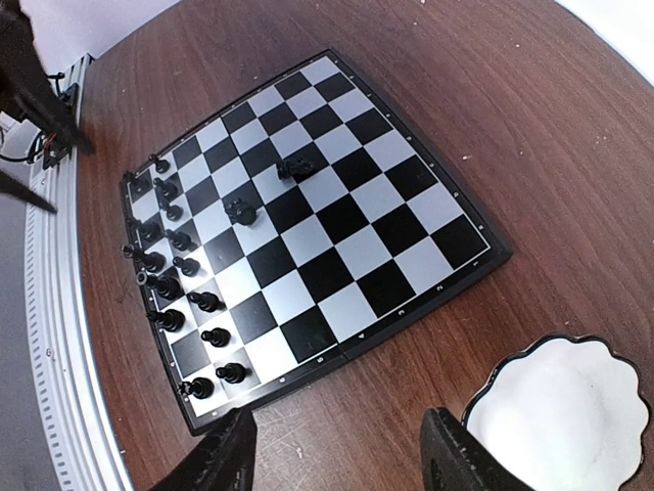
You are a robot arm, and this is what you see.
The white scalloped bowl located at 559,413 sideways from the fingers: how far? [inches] 6.2 in to the right
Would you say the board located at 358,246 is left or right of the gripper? right
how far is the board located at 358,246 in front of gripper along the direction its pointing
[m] about 0.169 m
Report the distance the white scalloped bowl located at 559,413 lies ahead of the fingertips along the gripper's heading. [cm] about 6.2 cm
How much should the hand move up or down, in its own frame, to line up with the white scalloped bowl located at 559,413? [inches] 3.9 in down
